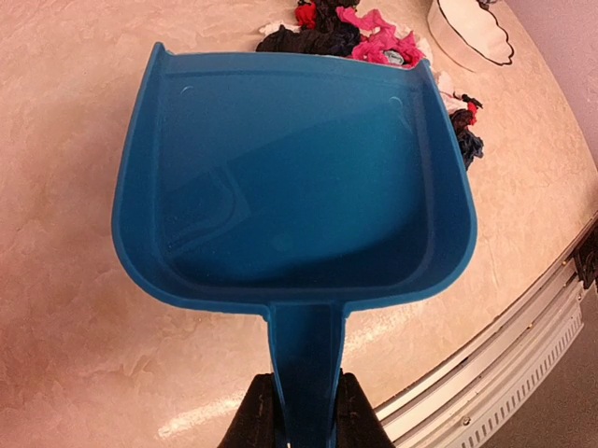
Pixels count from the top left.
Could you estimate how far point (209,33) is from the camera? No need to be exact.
28cm
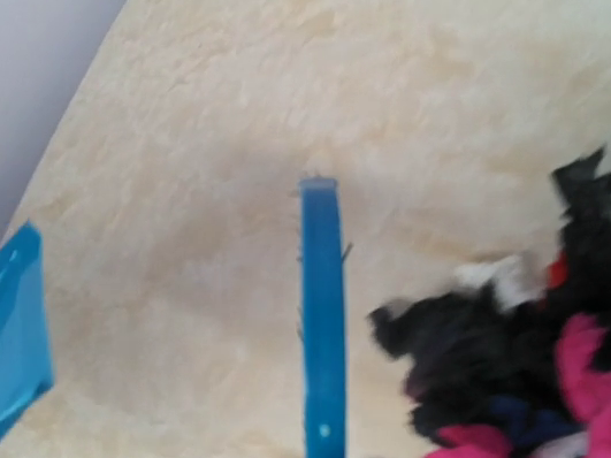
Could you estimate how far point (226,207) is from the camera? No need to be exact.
41cm
